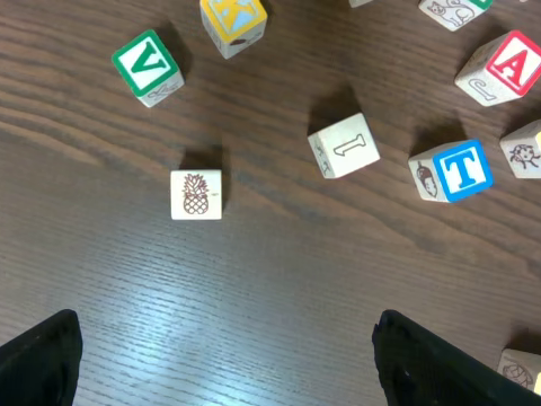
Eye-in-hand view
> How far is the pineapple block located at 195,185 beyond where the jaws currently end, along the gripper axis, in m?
0.129 meters
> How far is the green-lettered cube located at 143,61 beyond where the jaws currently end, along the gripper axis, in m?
0.157 meters
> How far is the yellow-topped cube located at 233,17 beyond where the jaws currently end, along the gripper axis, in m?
0.167 meters
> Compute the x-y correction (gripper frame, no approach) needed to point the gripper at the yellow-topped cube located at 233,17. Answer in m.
right: 0.006 meters, up: 0.076 meters
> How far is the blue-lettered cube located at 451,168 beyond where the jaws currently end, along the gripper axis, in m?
0.133 meters
